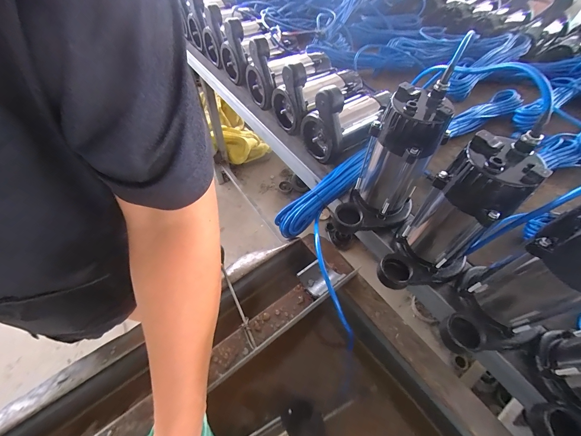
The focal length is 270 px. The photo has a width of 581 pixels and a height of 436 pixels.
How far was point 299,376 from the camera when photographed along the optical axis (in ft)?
1.801

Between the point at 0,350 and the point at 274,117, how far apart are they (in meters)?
1.499

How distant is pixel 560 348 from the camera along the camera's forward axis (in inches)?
14.81

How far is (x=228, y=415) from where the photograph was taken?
50.4cm

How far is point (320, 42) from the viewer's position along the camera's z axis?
0.839m

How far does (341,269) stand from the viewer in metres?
0.483

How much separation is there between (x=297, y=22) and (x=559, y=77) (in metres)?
0.815

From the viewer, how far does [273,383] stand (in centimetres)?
54.5

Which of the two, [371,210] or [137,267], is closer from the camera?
[137,267]

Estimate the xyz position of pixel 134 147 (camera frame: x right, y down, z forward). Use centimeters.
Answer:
(-10.7, -4.8, 18.2)

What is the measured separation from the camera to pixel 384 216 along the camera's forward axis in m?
0.511

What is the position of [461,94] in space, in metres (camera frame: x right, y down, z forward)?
(0.510, -0.369, 0.794)

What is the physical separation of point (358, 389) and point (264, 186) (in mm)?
1274

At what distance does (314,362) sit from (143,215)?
484 mm

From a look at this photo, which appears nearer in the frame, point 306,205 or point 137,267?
point 137,267

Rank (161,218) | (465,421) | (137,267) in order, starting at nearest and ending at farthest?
(161,218) → (137,267) → (465,421)

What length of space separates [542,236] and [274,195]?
4.548 feet

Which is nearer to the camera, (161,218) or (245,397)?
(161,218)

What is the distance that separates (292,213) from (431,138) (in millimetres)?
278

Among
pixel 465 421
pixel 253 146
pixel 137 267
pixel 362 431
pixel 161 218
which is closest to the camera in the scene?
pixel 161 218

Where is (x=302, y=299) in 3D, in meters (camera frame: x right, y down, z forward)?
(0.021, 0.137, 0.449)

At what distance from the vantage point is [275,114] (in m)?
0.725

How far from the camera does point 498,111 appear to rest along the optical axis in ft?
2.329
